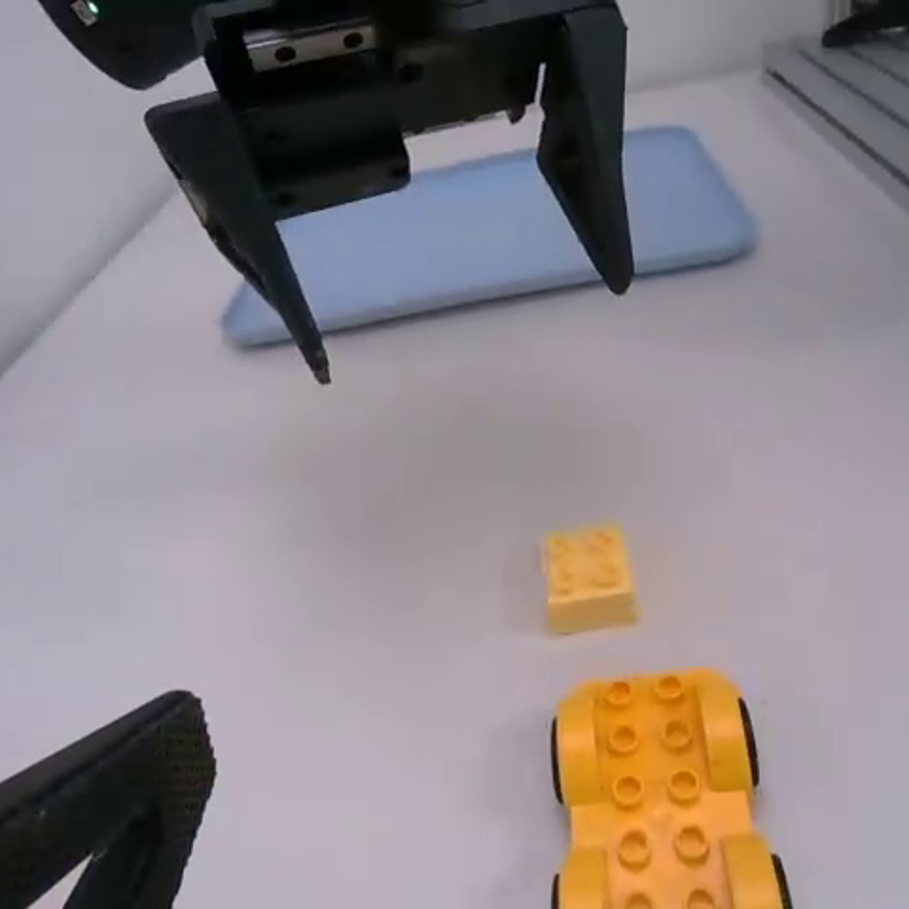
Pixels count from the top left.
Operator: What tool-frame translation puts the tip on the chassis seen at x=669, y=796 in cm?
Robot: right by 3.0 centimetres, then down by 10.6 centimetres, then forward by 7.7 centimetres
Operator: Measure the sideways offset of the block seen at x=589, y=578 from the jaws. In cm, please.
Robot: right by 0.9 centimetres
Operator: What forward distance along the gripper's axis separates the fingertips from the block seen at x=589, y=578 in cm?
Robot: 16.4 centimetres
